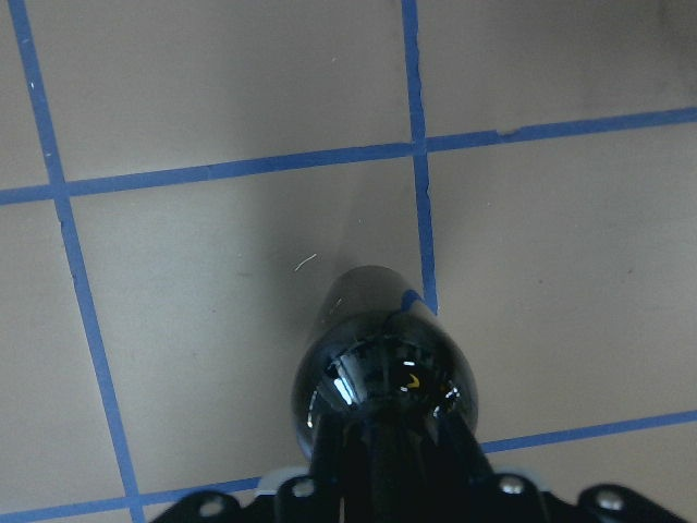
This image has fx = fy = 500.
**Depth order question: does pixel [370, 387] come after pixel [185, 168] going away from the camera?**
nope

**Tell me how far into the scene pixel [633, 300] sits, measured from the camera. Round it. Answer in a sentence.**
It's 38 centimeters away.

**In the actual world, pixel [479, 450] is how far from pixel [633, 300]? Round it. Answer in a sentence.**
I'd say 31 centimeters.

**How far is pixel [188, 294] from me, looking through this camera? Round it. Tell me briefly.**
Looks like 35 centimeters.

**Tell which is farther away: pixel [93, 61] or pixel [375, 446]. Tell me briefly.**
Farther: pixel [93, 61]

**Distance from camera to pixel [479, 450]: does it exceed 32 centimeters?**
nope

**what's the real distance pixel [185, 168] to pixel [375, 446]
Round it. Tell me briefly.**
Somewhere around 26 centimeters.

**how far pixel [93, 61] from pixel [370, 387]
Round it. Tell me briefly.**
28 centimeters or so.

